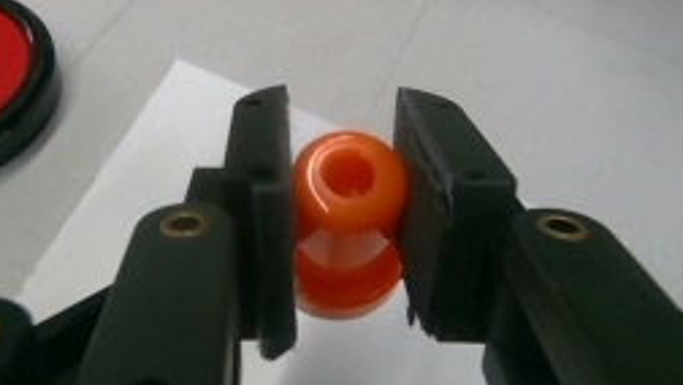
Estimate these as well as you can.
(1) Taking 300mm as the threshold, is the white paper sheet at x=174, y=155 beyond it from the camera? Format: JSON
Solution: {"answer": false}
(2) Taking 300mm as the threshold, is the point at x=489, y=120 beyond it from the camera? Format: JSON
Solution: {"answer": false}
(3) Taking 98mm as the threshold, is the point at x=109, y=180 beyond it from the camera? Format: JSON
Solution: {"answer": true}
